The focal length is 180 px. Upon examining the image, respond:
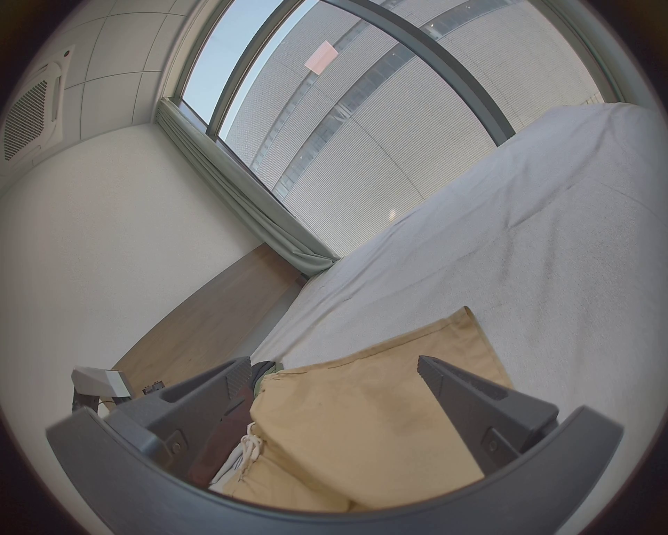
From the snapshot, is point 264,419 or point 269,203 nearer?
point 264,419

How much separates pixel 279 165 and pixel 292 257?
0.674 m

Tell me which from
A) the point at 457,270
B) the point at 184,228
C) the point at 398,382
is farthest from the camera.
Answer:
the point at 184,228

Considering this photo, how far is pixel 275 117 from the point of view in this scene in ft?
3.271

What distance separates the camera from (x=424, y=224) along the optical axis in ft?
1.929

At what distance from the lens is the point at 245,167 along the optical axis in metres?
1.223

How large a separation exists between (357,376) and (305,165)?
123.1 cm

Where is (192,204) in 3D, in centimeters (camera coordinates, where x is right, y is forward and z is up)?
(-109.6, 114.7, 49.1)

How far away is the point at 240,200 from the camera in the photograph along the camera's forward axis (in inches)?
47.44

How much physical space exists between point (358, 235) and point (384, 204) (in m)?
0.277

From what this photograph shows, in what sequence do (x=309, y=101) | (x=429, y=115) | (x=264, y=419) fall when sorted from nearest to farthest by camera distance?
(x=264, y=419), (x=429, y=115), (x=309, y=101)

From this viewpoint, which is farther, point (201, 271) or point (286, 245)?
point (286, 245)

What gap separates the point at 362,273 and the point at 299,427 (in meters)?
0.540

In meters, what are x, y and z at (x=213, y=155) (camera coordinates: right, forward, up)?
(-0.925, 1.095, 0.870)

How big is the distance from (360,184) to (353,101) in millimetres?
517

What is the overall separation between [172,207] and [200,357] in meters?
1.077

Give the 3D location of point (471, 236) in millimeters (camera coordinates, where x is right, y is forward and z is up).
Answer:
(294, 321, 67)

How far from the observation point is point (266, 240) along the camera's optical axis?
127.9cm

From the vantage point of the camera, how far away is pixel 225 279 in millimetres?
1041

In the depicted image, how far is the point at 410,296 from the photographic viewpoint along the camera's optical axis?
0.343m

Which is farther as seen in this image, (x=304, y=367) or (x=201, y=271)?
(x=201, y=271)

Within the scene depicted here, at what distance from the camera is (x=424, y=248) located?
17.85 inches

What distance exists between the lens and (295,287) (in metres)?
1.382
